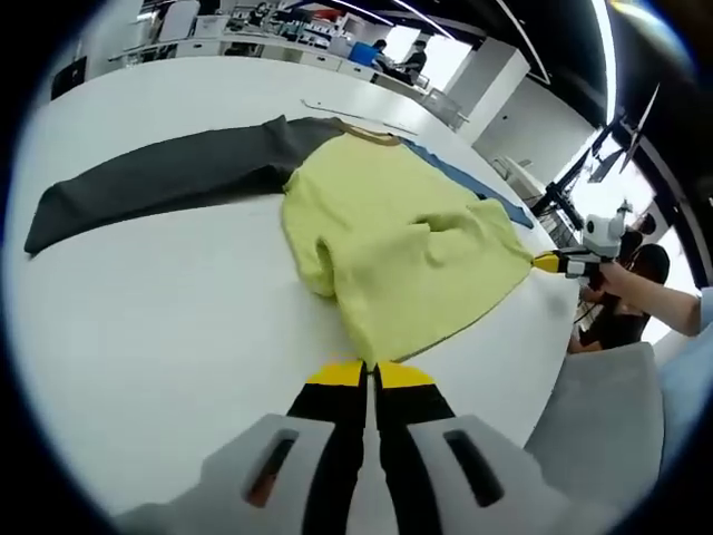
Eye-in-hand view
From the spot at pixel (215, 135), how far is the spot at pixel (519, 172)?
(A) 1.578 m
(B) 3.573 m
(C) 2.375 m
C
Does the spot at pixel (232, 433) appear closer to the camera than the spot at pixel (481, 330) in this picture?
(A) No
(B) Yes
B
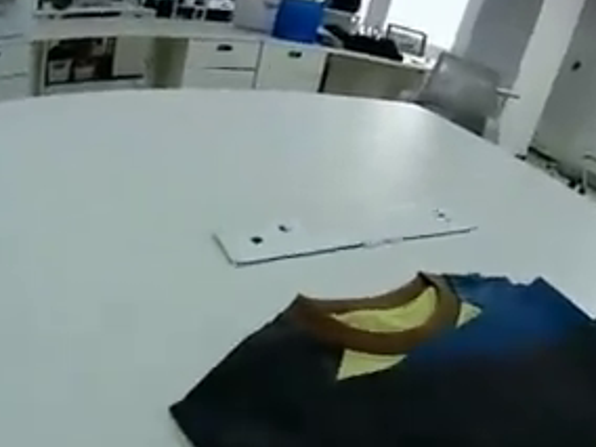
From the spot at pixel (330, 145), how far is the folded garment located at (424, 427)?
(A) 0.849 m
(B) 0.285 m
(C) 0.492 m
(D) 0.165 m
C
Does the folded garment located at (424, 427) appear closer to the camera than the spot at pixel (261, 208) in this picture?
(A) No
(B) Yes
B
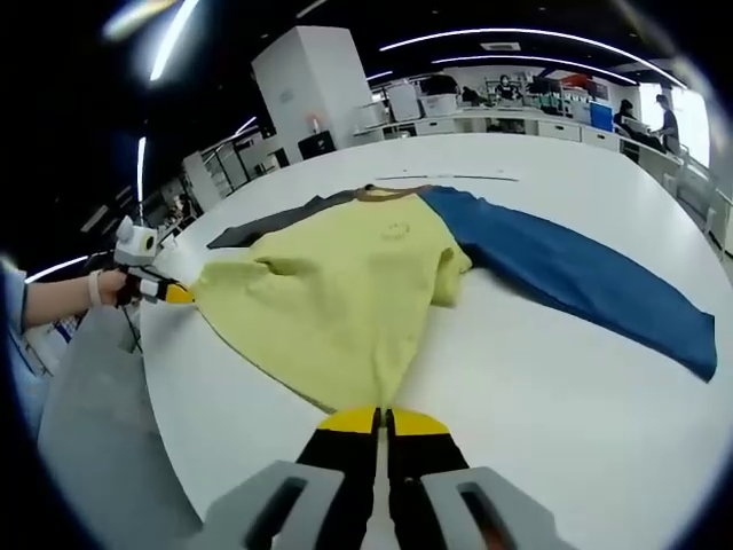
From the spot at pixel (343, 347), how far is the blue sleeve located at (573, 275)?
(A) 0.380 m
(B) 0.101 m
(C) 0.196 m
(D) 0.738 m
C
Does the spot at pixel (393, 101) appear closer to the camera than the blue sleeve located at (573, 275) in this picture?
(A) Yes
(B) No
B
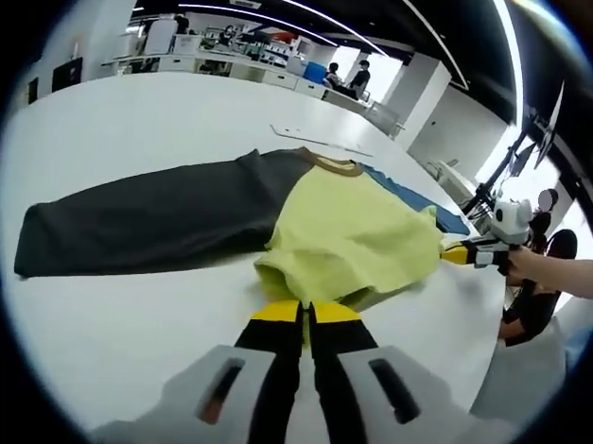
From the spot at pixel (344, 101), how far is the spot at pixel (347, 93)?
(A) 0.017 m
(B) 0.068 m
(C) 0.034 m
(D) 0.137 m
D
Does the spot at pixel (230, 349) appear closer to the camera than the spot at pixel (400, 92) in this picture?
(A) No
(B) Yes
B
